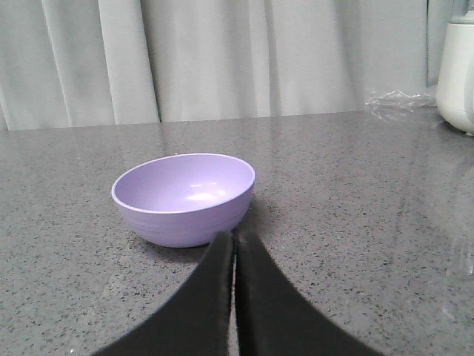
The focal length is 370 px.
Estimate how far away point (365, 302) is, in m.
0.26
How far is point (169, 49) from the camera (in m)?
0.74
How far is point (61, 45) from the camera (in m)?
0.72
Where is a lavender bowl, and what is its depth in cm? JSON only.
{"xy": [178, 199], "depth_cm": 39.0}
